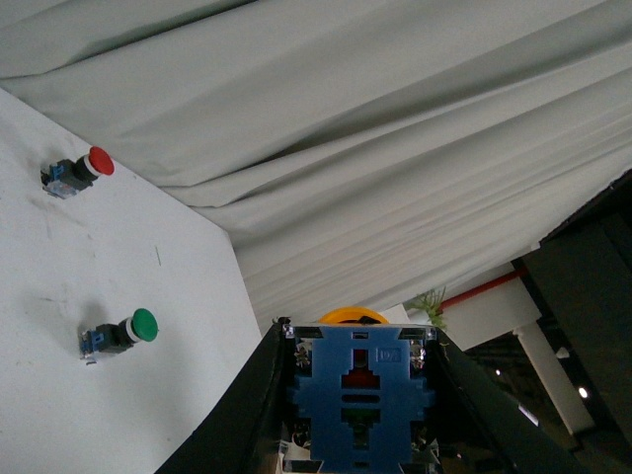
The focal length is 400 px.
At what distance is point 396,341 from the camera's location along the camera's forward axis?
0.084 m

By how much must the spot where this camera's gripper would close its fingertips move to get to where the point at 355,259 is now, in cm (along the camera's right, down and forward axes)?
(12.5, 3.6, 126.5)

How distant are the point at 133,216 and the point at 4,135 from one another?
0.716ft

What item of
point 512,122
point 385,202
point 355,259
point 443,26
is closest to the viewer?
point 443,26

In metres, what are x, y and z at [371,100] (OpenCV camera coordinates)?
(0.098, -0.251, 0.691)

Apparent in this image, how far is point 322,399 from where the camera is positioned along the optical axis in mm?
82

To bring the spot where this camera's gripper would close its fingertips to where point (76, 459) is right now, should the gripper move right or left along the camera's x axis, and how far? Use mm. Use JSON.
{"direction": "left", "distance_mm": 235}

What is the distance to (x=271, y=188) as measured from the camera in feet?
2.922

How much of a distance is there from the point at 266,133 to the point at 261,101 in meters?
0.084

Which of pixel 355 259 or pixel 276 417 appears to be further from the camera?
pixel 355 259

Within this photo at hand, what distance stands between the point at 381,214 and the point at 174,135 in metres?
0.673

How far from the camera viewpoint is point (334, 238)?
1.178 m

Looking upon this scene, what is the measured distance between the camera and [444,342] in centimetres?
9.0

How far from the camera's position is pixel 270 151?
29.49 inches

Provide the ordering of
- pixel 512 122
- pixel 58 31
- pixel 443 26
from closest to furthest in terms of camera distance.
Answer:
pixel 58 31, pixel 443 26, pixel 512 122

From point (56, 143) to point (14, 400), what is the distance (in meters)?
0.344

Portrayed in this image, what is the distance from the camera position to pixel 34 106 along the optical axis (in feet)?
1.660

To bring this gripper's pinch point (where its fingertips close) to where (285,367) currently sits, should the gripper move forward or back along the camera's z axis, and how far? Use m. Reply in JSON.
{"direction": "back", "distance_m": 0.020}

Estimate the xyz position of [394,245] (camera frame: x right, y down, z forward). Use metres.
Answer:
(0.276, 0.009, 1.392)

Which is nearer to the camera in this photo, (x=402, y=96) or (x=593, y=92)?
(x=402, y=96)

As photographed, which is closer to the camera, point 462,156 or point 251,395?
point 251,395

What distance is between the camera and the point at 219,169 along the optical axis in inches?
29.78

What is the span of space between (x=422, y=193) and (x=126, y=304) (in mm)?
832

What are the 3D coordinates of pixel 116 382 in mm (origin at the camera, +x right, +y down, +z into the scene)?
(-232, 162, 453)

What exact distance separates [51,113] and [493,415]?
0.629 meters

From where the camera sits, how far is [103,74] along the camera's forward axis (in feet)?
1.571

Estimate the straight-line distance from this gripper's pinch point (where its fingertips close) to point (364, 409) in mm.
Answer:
24
